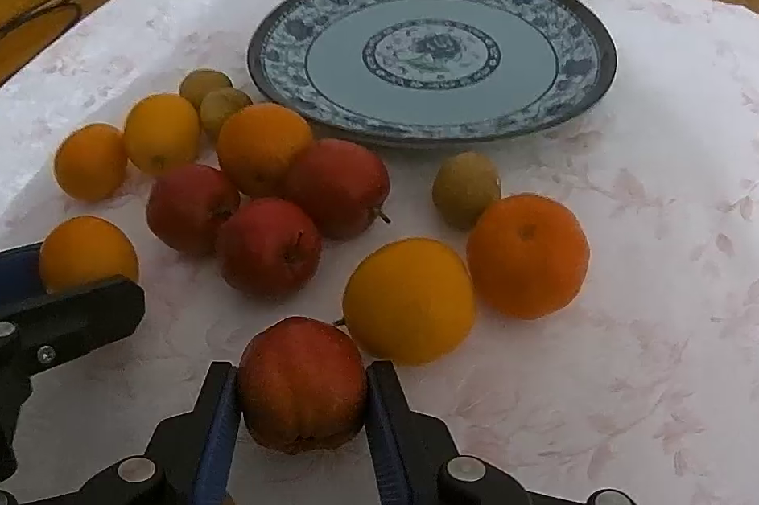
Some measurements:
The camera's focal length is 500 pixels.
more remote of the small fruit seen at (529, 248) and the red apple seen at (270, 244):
the red apple
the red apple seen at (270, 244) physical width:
0.03 metres
